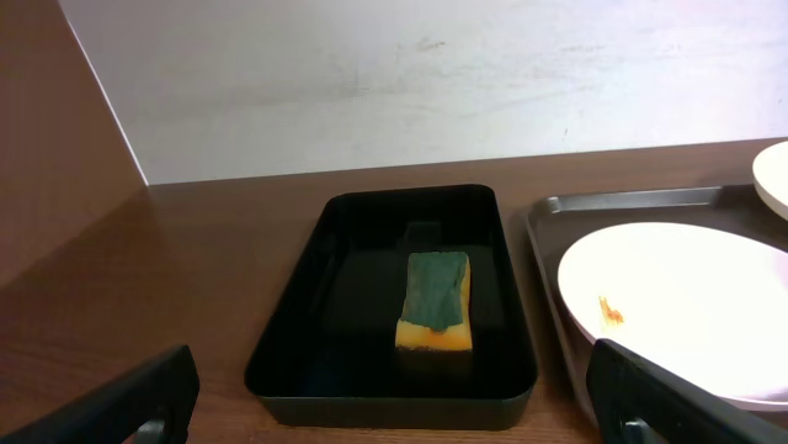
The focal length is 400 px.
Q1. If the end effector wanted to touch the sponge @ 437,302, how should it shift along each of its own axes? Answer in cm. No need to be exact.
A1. 3 centimetres to the right; 12 centimetres down; 18 centimetres forward

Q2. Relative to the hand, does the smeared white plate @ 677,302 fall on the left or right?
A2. Right

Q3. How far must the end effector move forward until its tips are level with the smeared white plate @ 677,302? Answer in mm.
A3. 184 millimetres

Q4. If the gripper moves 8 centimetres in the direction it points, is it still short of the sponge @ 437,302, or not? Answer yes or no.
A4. Yes

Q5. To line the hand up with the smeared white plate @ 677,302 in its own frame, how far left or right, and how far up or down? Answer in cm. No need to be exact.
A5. 22 centimetres to the right; 12 centimetres down

